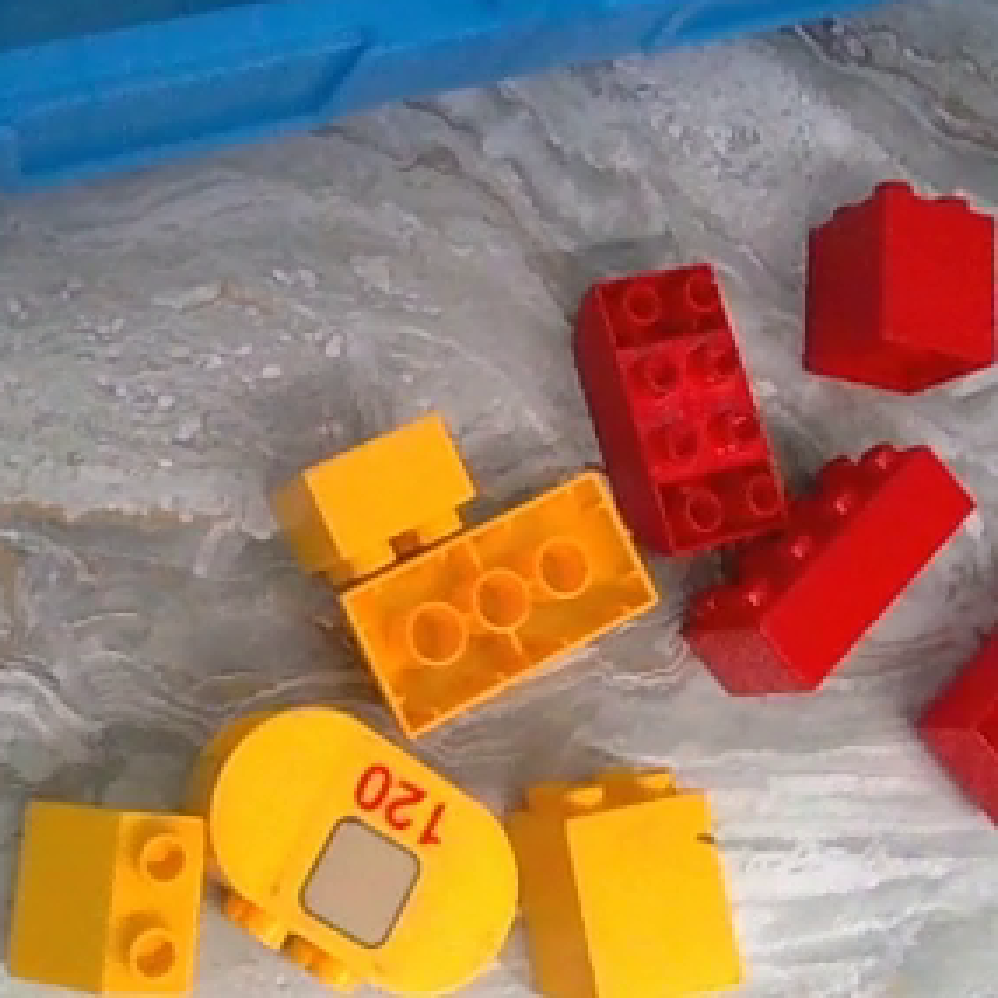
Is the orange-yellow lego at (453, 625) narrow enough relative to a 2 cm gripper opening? no
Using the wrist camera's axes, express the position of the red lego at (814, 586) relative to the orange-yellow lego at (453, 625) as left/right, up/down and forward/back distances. 7.8 cm to the right, then 0.6 cm up, then 1.1 cm forward
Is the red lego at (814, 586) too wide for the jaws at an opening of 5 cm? no
